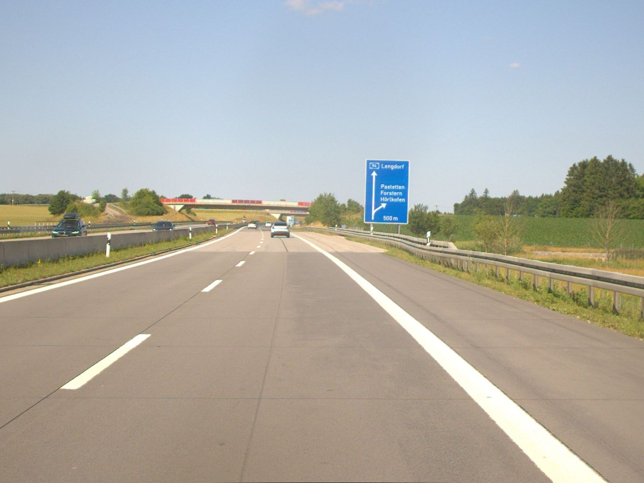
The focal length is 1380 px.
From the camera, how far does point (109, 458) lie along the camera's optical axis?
8.82 m

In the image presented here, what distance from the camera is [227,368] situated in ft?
47.1

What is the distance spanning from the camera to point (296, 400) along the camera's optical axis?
38.7 feet

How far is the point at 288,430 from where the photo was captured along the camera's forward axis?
33.1ft

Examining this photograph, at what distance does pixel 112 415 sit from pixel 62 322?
386 inches

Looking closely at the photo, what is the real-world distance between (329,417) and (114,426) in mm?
1671

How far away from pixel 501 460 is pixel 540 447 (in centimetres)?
86

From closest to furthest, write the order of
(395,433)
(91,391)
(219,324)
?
(395,433) → (91,391) → (219,324)

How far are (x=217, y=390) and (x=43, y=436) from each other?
289 cm

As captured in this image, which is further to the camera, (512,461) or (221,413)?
(221,413)

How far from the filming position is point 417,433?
10.2 meters

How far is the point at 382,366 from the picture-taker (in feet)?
47.9

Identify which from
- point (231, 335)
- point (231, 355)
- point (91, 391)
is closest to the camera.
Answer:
point (91, 391)

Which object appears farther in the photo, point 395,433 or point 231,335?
point 231,335

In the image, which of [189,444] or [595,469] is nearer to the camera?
[595,469]

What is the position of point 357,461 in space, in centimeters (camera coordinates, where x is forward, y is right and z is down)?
(886, 23, 140)

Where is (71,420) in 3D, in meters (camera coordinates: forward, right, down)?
(10.37, -1.88, 1.34)

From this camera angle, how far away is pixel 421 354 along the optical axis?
51.9 ft

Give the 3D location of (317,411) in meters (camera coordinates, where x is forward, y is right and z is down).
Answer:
(11.10, -0.03, 1.36)

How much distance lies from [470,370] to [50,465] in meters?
6.46

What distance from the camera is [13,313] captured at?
2228 centimetres

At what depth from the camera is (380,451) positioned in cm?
930

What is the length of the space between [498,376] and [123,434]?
495cm
